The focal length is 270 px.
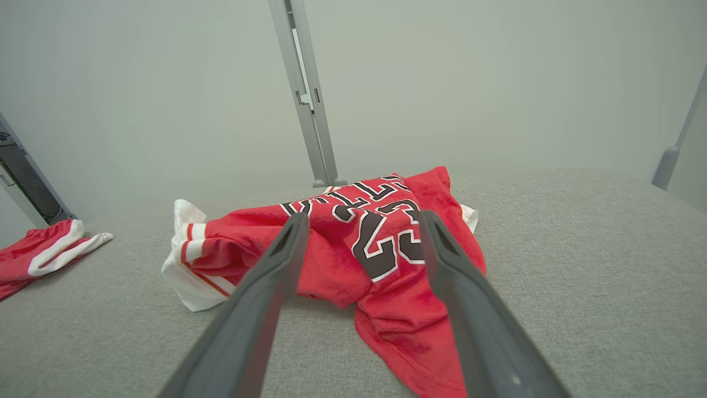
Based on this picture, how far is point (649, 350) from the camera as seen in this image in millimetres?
183

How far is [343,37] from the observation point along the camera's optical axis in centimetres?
63.9

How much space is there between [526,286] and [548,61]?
2.035 ft

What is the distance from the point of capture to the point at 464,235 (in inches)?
10.45

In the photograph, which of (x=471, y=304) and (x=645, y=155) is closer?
(x=471, y=304)

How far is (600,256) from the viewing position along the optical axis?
0.860ft

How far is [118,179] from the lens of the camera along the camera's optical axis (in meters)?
0.896

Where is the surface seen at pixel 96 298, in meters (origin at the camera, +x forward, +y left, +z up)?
(0.320, 0.313, -0.122)

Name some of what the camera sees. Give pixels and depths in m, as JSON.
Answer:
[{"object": "jersey", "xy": [380, 309], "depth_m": 0.214}]

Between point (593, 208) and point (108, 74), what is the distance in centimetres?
111.9

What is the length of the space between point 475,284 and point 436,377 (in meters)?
0.144

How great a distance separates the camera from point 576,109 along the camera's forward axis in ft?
2.171

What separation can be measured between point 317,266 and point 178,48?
0.765m

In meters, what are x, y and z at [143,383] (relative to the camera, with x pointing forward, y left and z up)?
(0.224, 0.180, -0.158)

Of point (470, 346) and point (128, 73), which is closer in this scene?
point (470, 346)

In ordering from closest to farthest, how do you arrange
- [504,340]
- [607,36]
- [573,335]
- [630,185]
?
1. [504,340]
2. [573,335]
3. [630,185]
4. [607,36]

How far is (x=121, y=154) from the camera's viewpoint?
85.0 cm

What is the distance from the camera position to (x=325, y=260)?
0.762 feet
